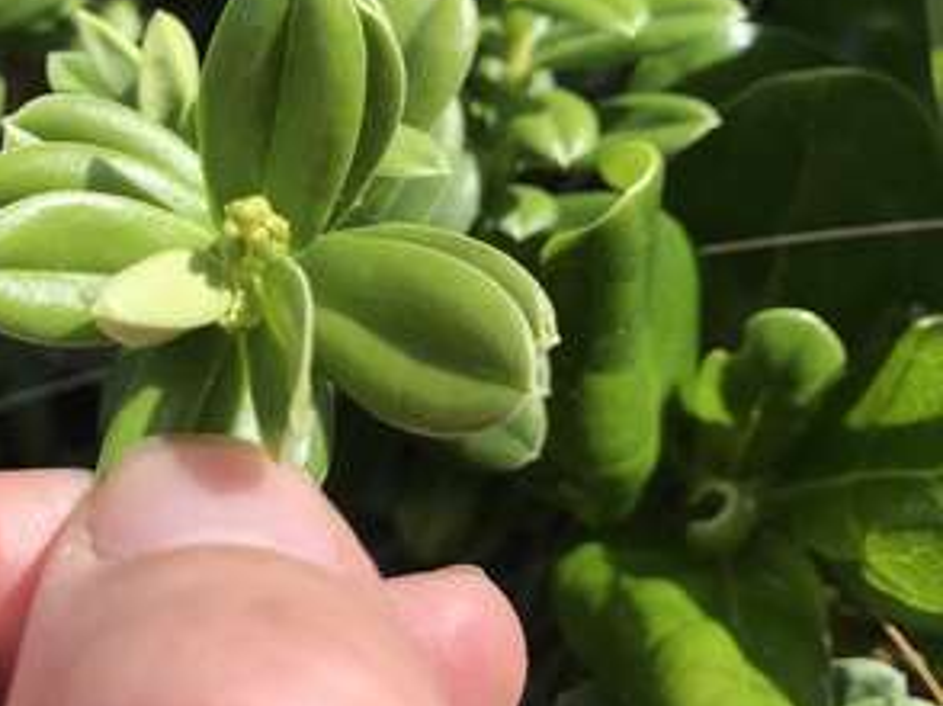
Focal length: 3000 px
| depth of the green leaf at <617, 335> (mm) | 259 |
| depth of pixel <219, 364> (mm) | 222 |
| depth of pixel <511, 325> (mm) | 208 |
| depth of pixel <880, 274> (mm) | 284 |
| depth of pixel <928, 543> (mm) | 258 |
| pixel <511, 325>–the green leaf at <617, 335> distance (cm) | 5.3 |
